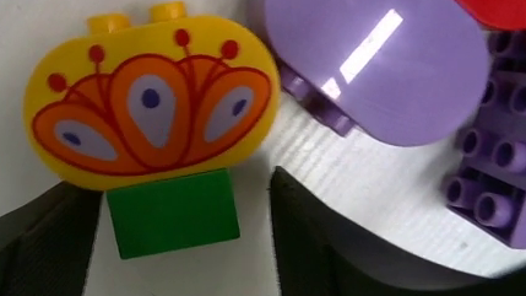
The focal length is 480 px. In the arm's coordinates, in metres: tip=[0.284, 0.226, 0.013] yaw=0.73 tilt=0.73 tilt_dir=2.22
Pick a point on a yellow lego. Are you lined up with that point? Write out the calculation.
Yellow lego: at (171, 97)
Spot straight below the gripper: (182, 177)
Offset right in the picture ≈ -0.004 m
Offset up in the picture ≈ 0.027 m
Picture right, in the arm's axes = (cos(yaw), sin(yaw)) = (cos(0.73), sin(0.73)) = (0.745, 0.667)
Picture up, in the arm's axes = (-sin(yaw), cos(yaw)) = (-0.667, 0.745)
Move = offset right × picture right + offset up × picture up = -0.004 × (0.745, 0.667) + 0.027 × (-0.667, 0.745) = (-0.021, 0.017) m
New position = tip + move = (0.284, 0.226) + (-0.021, 0.017) = (0.263, 0.243) m
Length of the move = √((-0.021)² + 0.017²) = 0.027 m
Lined up (within 0.02 m)? 0.027 ≥ 0.02, so no
